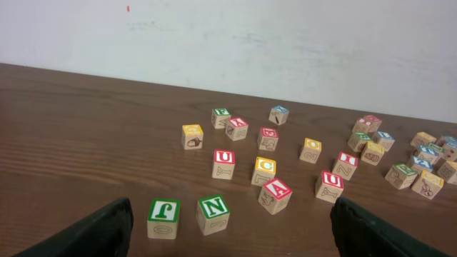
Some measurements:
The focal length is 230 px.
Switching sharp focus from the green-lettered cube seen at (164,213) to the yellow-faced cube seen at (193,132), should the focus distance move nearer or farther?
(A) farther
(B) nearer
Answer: (A)
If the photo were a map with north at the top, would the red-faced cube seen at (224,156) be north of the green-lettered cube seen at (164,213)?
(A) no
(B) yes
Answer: (B)
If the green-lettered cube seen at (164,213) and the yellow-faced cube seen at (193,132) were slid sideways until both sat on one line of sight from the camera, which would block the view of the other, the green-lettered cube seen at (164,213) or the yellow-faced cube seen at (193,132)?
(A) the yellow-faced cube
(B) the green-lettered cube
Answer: (B)
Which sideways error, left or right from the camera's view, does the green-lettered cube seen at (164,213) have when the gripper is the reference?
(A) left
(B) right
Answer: (A)
